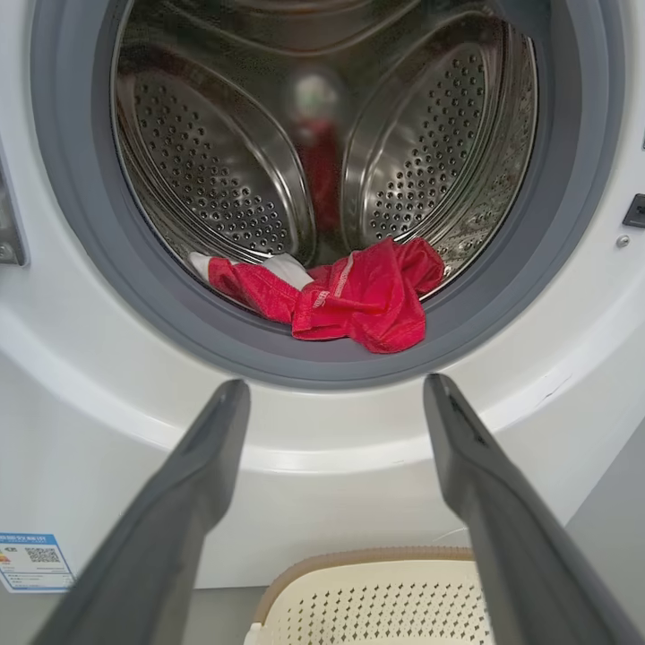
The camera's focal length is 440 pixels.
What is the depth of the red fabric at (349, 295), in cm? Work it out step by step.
True span ≈ 14.9 cm
Edges: (230, 295), (417, 295)
Span in the image = 417 - 230 = 187 px
Distance from the camera = focal length × true span / span in the image = 440 × 14.9 / 187 = 35.1 cm
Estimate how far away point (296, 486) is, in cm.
36.2
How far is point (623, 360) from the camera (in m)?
0.330
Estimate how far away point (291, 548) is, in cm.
41.3
